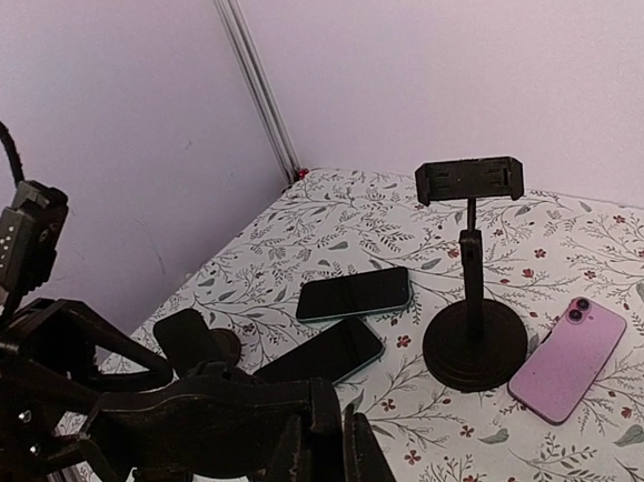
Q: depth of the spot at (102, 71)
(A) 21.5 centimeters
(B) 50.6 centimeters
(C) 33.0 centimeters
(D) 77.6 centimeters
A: (B)
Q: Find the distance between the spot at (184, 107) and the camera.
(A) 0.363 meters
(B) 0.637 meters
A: (B)
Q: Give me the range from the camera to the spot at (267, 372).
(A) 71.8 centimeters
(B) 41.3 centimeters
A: (B)
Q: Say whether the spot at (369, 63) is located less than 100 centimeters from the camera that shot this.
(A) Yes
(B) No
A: (A)
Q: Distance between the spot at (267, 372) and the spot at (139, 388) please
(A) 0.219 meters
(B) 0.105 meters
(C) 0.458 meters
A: (A)
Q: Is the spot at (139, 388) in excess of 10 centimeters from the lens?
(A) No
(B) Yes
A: (B)
